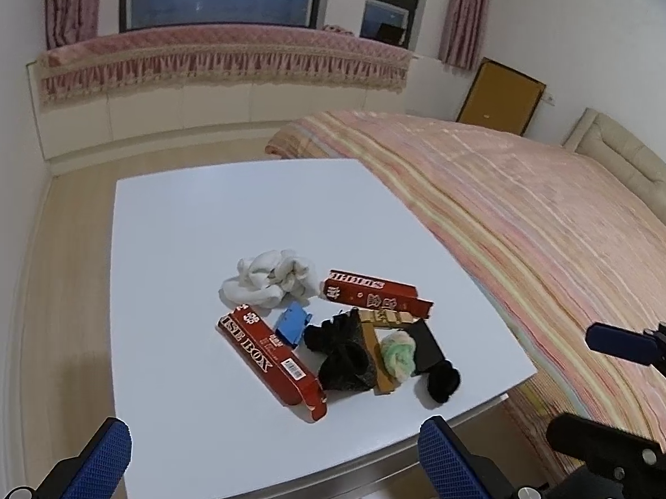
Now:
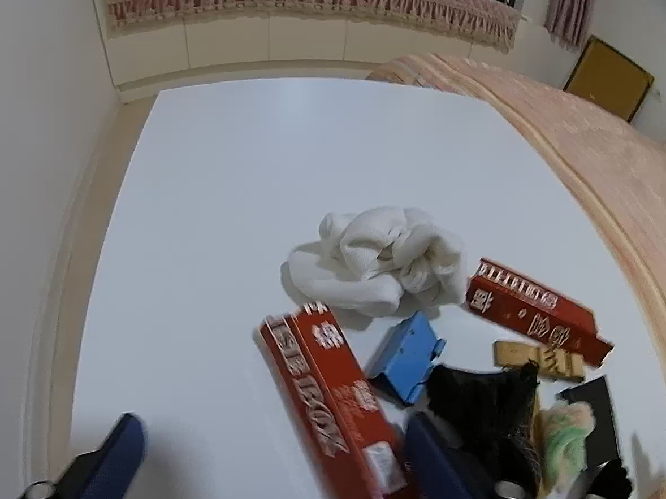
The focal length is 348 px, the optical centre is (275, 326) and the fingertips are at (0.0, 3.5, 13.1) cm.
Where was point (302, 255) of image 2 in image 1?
[229, 282]
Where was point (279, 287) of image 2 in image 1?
[219, 301]
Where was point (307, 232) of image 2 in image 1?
[231, 271]
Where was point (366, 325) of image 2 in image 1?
[268, 313]
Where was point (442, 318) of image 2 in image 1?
[311, 304]
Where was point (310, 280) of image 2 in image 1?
[235, 293]
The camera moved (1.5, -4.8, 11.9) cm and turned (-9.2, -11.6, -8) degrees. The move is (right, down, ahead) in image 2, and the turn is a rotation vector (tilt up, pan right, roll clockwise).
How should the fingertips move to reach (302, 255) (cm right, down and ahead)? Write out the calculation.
In image 1: (229, 282)
Lens distortion: small
With the camera's turn undone = (229, 282) rotated by (9.2, 11.6, 8) degrees = (310, 223)
Disparity in y = 223 - 255 = -32 px
Pixels from centre = 223 - 326 = -103 px
Depth = (focal length * move down - pixels from centre * move ahead) / disparity = (348 * (-4.8) - (-103) * 11.9) / (-32) = (-1670.4 - (-1225.7)) / (-32) = -444.7 / (-32) = 13.9 cm
Right of the camera = (x - centre x) * depth / focal length = (302 - 275) * 13.9 / 348 = 1.1 cm
Down from the camera = (y - centre y) * depth / focal length = (255 - 326) * 13.9 / 348 = -2.8 cm
Offset = (right, down, depth) - fingertips = (1.1, -2.8, 13.9) - (0.0, 3.5, 13.1) = (1.1, -6.3, 0.8) cm
Is that point where the fingertips would close? no
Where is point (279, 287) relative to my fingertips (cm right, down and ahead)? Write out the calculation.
In image 1: (219, 301)
Lens distortion: small
With the camera's turn undone = (219, 301) rotated by (9.2, 11.6, 8) degrees = (297, 241)
Disparity in y = 241 - 287 = -46 px
Pixels from centre = 241 - 326 = -85 px
Depth = (focal length * move down - pixels from centre * move ahead) / disparity = (348 * (-4.8) - (-85) * 11.9) / (-46) = (-1670.4 - (-1011.5)) / (-46) = -658.9 / (-46) = 14.3 cm
Right of the camera = (x - centre x) * depth / focal length = (279 - 275) * 14.3 / 348 = 0.2 cm
Down from the camera = (y - centre y) * depth / focal length = (287 - 326) * 14.3 / 348 = -1.6 cm
Offset = (right, down, depth) - fingertips = (0.2, -1.6, 14.3) - (0.0, 3.5, 13.1) = (0.2, -5.1, 1.2) cm
Is that point where the fingertips would close? no
